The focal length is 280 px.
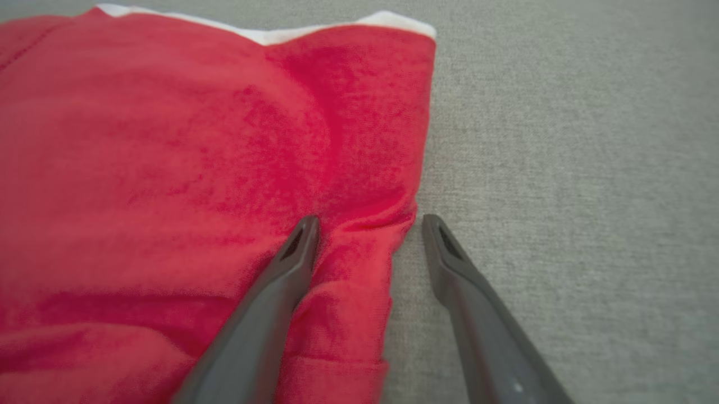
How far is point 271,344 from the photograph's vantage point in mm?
64

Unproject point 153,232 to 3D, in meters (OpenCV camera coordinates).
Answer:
(-0.064, 0.010, 0.085)

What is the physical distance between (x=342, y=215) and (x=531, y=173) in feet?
0.251

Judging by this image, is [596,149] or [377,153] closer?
[377,153]

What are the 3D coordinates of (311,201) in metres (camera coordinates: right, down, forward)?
(-0.017, 0.000, 0.099)

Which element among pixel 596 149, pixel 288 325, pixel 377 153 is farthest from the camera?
pixel 596 149

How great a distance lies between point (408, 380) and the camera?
0.077m

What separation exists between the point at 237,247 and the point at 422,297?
0.199ft

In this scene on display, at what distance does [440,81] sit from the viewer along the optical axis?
0.138 metres

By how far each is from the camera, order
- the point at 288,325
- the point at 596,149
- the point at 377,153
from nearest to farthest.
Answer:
the point at 288,325 < the point at 377,153 < the point at 596,149

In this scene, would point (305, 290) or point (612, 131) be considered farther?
point (612, 131)

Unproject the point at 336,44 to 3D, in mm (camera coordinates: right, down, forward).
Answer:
(-8, -54, 96)

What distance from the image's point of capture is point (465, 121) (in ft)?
0.405

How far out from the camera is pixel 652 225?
96mm

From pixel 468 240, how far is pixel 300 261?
0.186 feet

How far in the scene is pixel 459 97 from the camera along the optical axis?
0.431 feet

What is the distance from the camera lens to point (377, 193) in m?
0.095

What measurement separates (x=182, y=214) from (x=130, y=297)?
28 millimetres

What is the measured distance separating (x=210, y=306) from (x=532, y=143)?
0.134m

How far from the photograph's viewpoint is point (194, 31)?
0.110 meters

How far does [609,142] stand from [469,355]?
11.5 centimetres

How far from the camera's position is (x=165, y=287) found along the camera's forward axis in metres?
0.079
